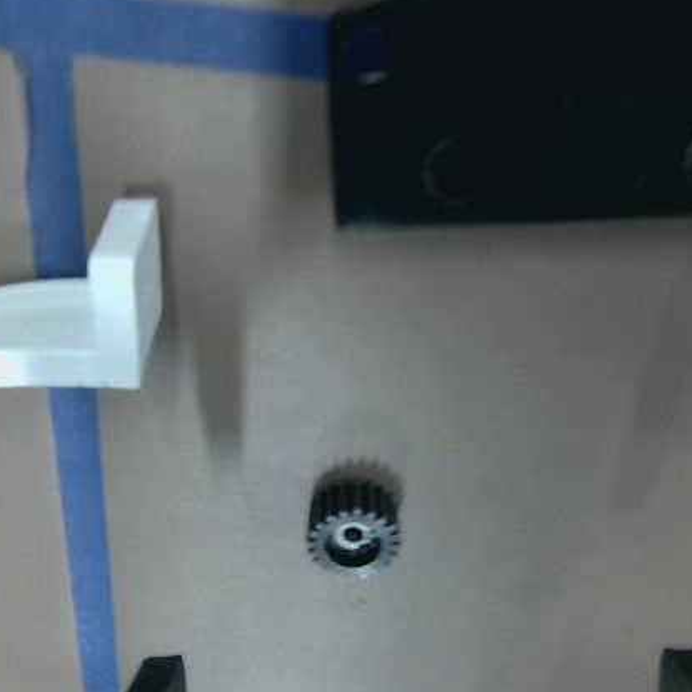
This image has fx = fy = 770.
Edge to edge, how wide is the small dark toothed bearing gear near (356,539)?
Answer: 2.0 cm.
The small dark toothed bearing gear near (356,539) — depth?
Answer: 17.7 cm.
